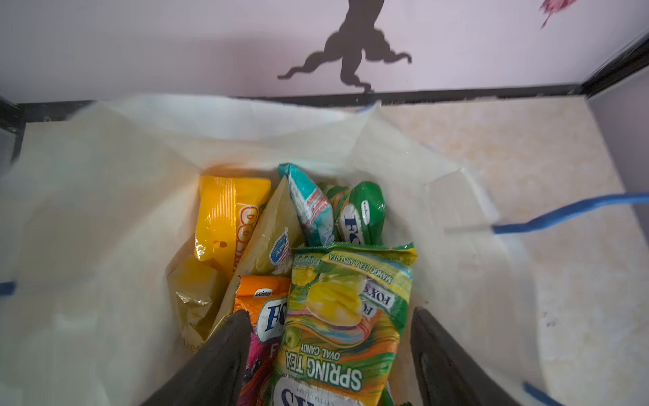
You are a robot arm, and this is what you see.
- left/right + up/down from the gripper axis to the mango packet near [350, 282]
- 2.0 centimetres to the right and 6.1 centimetres down
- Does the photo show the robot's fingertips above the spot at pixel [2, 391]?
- Yes
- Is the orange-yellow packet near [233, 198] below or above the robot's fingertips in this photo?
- Above
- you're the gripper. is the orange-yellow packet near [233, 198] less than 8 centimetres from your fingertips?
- No
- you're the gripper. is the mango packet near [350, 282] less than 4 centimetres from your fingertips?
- No
